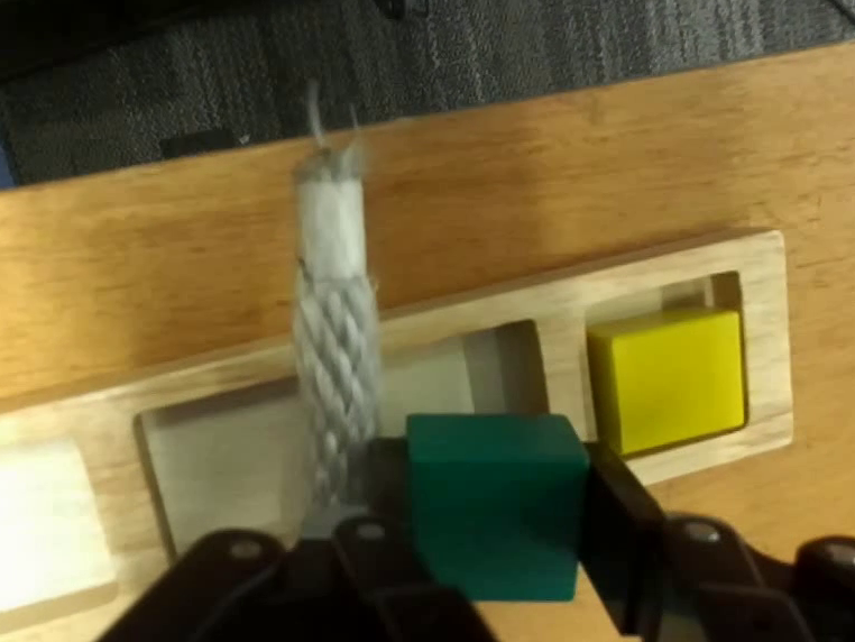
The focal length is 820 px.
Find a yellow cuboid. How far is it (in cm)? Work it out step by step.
Position in the image: (680, 384)
Edges: (593, 389), (743, 371)
Size in the image = √((743 - 593)² + (389 - 371)²) = 151 px
Actual size ≈ 3.6 cm
Distance = focal length · actual size / size in the image = 820 · 3.6 / 151 = 19.5 cm
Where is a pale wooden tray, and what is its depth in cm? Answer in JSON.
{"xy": [121, 484], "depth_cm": 17.3}
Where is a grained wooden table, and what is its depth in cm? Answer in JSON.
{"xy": [71, 271], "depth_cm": 17.0}
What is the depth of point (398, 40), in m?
1.036
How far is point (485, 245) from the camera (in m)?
0.187
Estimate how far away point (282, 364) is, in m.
0.175
